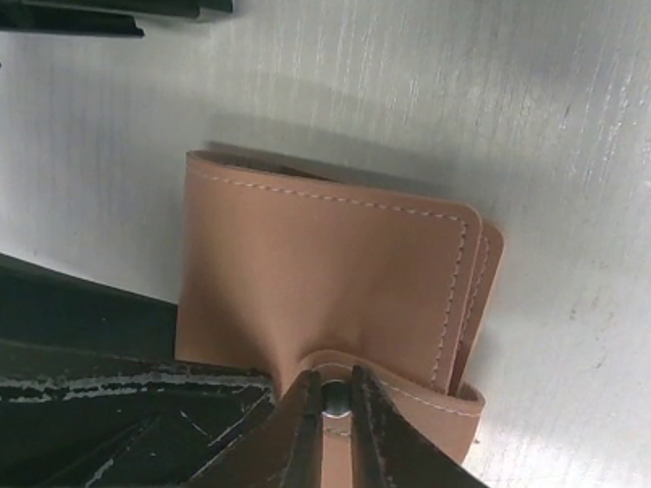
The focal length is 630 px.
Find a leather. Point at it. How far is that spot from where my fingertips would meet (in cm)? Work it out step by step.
Where the fingertips would meet: at (336, 383), depth ≈ 14.9 cm
Leather: at (328, 277), depth ≈ 14.4 cm
Forward = object depth - fingertip depth = 14.4 - 14.9 = -0.5 cm
Right of the fingertips ≈ -0.2 cm
Down from the fingertips ≈ -2.5 cm
Straight-line distance = √(forward² + right² + down²) = √((-0.5)² + (-0.2)² + (-2.5)²) = 2.6 cm
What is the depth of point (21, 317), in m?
0.145
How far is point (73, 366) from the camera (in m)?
0.114
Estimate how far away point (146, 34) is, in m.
0.157
